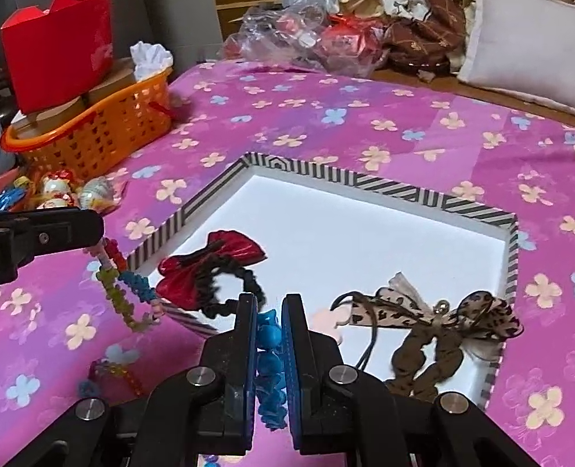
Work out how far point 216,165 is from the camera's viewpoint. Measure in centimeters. 50.6
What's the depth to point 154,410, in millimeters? 65
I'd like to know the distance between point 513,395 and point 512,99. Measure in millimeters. 734
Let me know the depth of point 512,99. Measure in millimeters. 683
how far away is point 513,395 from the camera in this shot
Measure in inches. 8.4
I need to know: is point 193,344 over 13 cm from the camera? yes
